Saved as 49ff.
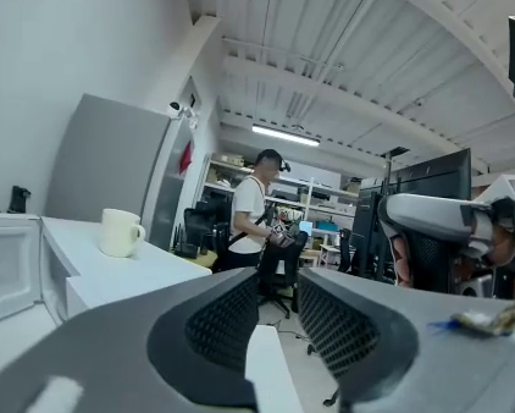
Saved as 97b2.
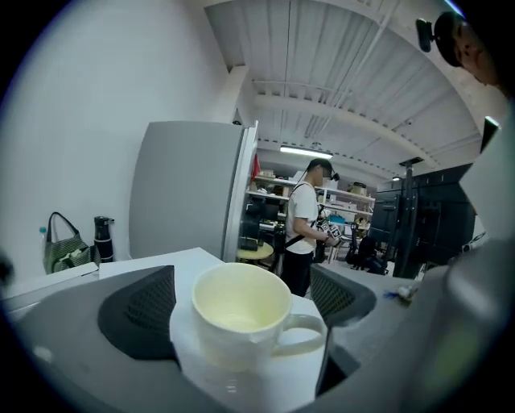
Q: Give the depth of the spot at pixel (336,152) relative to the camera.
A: 10 ft
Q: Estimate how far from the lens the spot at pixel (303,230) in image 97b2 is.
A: 3 ft
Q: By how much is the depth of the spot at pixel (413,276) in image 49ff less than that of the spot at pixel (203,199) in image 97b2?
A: 1 ft
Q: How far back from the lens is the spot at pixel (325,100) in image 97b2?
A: 5 ft
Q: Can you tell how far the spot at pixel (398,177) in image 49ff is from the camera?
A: 4 ft
